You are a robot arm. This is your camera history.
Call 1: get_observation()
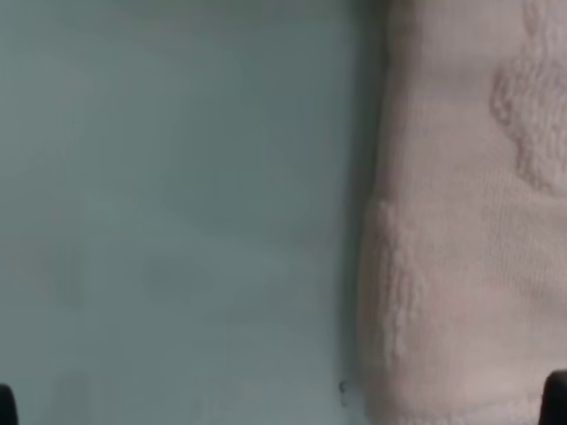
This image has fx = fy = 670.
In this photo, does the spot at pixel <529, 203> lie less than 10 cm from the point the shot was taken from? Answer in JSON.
{"answer": false}
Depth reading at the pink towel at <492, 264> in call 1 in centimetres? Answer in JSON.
{"answer_cm": 15.2}
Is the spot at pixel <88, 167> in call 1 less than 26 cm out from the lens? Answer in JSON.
{"answer": true}
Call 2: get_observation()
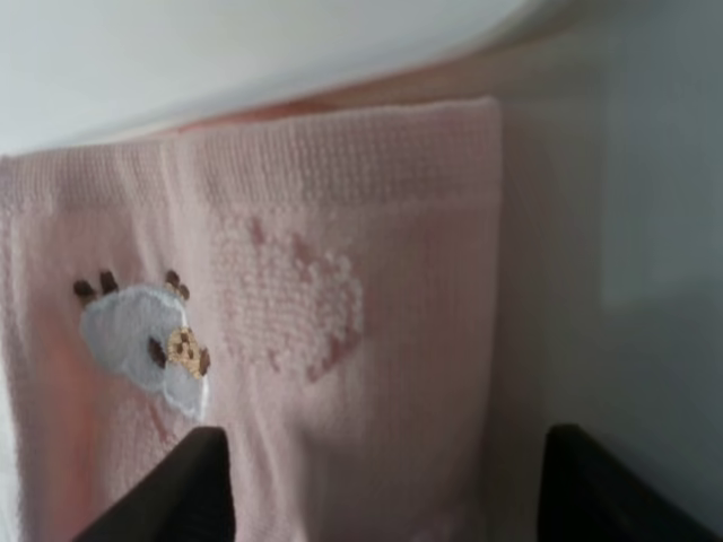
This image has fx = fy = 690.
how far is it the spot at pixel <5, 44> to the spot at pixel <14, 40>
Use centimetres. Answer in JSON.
{"answer_cm": 0.8}
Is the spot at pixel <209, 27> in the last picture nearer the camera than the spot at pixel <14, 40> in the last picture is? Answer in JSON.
{"answer": true}
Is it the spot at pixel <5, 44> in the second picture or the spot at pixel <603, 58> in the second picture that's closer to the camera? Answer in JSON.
{"answer": "spot at pixel <603, 58> in the second picture"}
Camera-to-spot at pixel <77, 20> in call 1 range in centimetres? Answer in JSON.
{"answer_cm": 14.3}
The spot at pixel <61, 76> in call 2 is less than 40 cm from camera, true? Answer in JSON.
{"answer": true}
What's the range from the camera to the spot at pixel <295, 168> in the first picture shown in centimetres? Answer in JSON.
{"answer_cm": 15.3}
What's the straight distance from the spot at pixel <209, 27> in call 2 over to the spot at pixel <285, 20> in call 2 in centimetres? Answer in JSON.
{"answer_cm": 2.7}
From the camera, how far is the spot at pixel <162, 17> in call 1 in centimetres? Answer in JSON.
{"answer_cm": 14.3}
